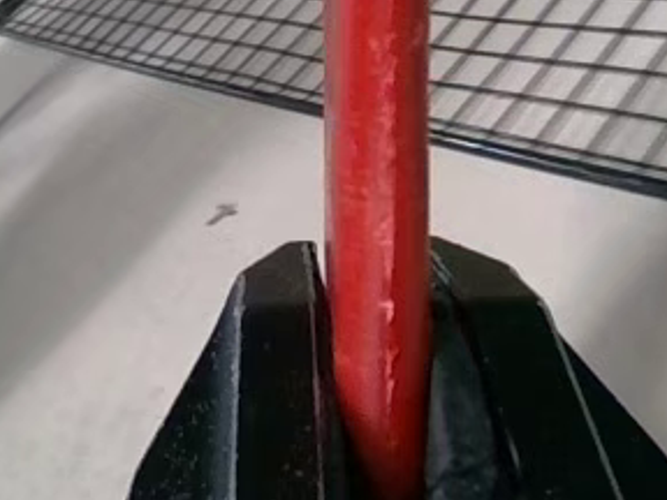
For the log: distance between point (434, 315) and point (411, 151) (m)? 0.018
Find the distance between point (265, 383) and the camera. I need it in m. 0.069
Range to point (121, 309) (m)? 0.235
What distance is point (45, 119) from the camera at (m)? 0.321
